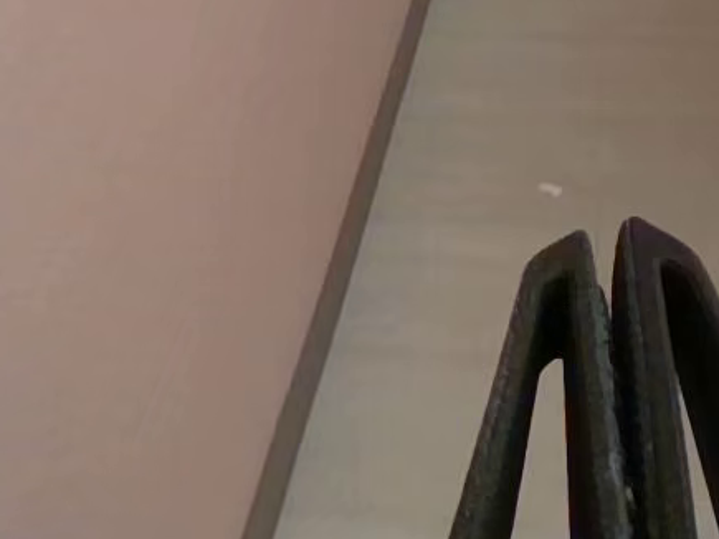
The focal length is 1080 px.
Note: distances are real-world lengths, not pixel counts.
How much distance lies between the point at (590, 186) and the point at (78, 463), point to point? roughly 74.8 cm
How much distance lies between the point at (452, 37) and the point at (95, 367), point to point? roughly 93.5 cm
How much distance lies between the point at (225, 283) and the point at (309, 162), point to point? roughly 23.0 cm
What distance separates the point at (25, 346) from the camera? The depth is 57.8 cm.
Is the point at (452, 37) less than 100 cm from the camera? No.
